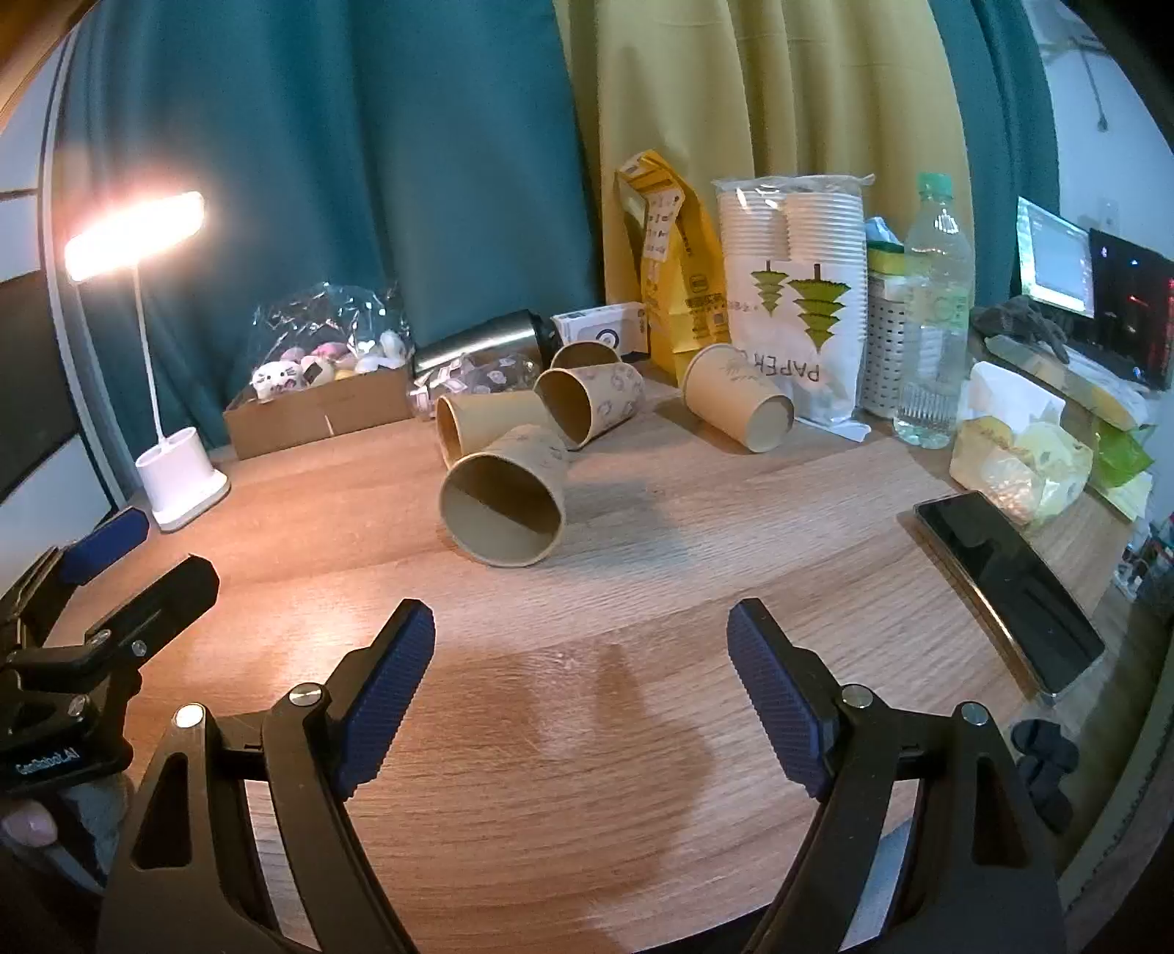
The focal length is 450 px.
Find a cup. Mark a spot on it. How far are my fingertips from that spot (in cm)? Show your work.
Where the fingertips would meet: pixel (585, 607), depth ≈ 12.9 cm
Cup: pixel (503, 508), depth ≈ 30.1 cm
Ahead = object depth − fingertip depth = 30.1 − 12.9 = 17.2 cm
Right of the fingertips ≈ -5.3 cm
Down from the fingertips ≈ -1.9 cm
Distance = √(ahead² + right² + down²) = √(17.2² + (-5.3)² + (-1.9)²) = 18.1 cm
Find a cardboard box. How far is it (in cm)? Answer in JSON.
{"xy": [360, 402], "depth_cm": 47.8}
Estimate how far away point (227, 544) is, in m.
0.308
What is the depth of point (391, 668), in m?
0.086
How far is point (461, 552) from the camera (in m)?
0.284
